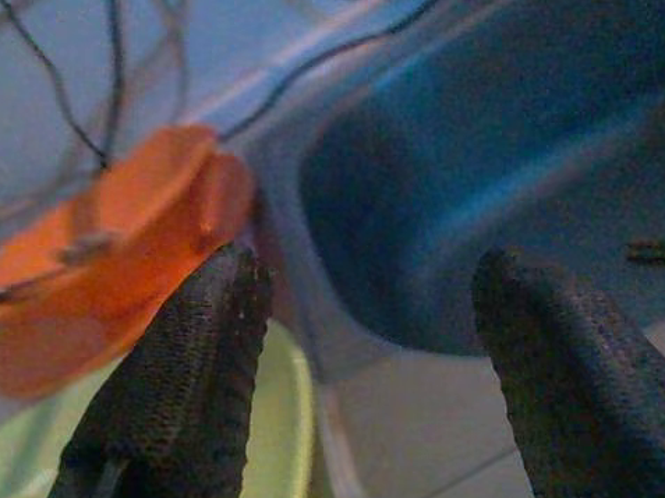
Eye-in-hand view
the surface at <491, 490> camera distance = 6.2 inches
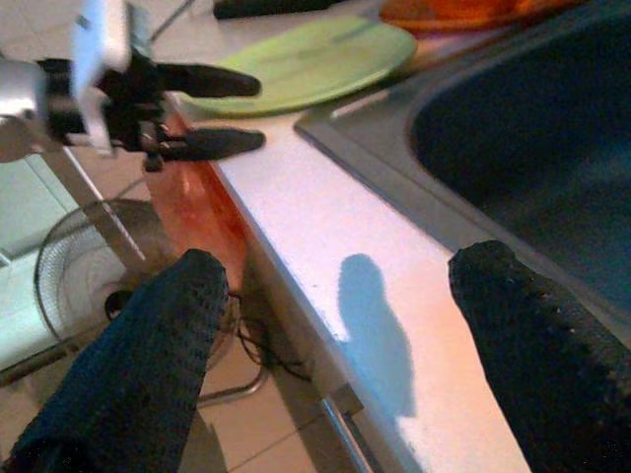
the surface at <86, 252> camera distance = 34.5 inches
